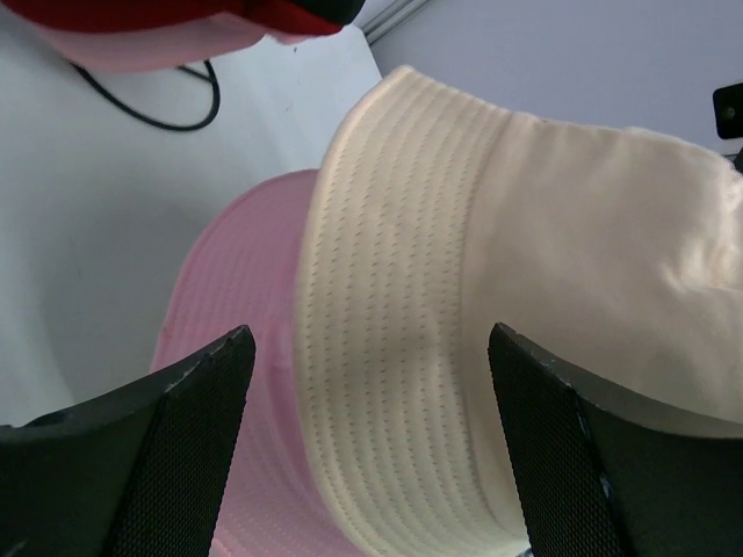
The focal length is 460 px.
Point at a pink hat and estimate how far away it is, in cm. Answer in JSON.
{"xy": [192, 41], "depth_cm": 28.8}
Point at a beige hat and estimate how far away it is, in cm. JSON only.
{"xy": [466, 215], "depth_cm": 17.5}
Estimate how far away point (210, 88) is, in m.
0.427
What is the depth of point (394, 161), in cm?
18.1
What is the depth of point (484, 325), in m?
0.161
